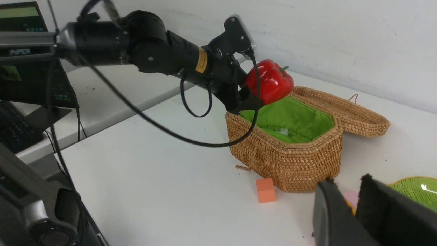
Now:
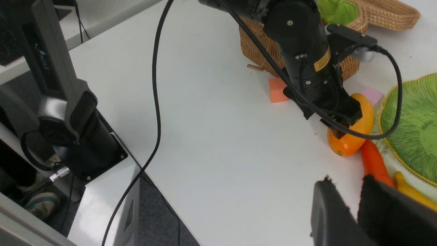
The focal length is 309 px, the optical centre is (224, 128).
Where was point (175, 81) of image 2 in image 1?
[166, 180]
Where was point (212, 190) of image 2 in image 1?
out of view
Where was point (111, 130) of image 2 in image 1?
[98, 232]
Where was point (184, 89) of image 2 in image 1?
[174, 188]
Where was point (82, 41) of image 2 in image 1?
[78, 140]
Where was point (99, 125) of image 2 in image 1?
[87, 225]
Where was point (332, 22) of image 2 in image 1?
[311, 129]
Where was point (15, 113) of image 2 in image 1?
out of view
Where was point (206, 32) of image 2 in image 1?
[198, 133]
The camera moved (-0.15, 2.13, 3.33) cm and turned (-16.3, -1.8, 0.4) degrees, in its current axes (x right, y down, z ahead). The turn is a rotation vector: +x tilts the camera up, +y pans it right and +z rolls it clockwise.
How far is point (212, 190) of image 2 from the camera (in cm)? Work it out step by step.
Same point in image 1: out of view, so can't triangulate
Estimated depth ≈ 53.3 cm
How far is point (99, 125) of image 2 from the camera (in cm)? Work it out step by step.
Same point in image 1: (87, 225)
Lens distortion: small
With the camera's turn undone = (87, 225) rotated by (16.3, 1.8, -0.4) degrees = (105, 134)
Disparity in y = 134 − 125 = 9 px, too small to triangulate
Estimated depth ≈ 56.2 cm
